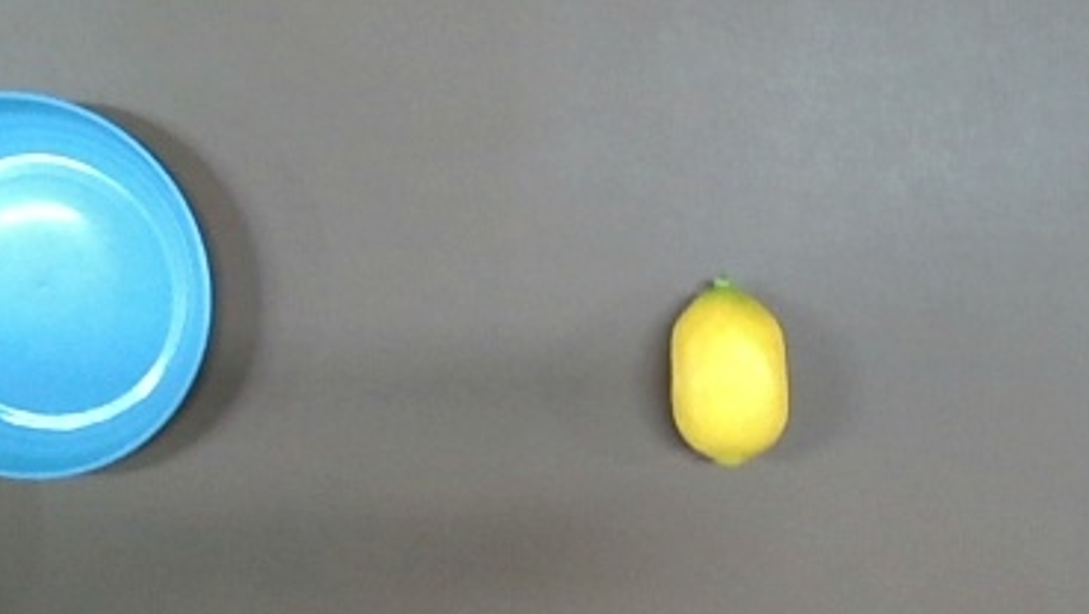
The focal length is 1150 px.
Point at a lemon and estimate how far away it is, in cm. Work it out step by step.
Position in the image: (724, 337)
Endpoints: (728, 284), (728, 464)
Size in the image = 464 - 284 = 180 px
Physical size ≈ 8.9 cm
Distance from the camera = focal length · physical size / size in the image = 1150 · 8.9 / 180 = 56.9 cm
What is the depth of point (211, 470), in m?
0.616
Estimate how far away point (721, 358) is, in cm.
54.3
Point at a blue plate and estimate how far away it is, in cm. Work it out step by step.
Position in the image: (16, 255)
Endpoints: (20, 95), (20, 476)
Size in the image = 476 - 95 = 381 px
Physical size ≈ 19.7 cm
Distance from the camera = focal length · physical size / size in the image = 1150 · 19.7 / 381 = 59.5 cm
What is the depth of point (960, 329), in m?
0.597
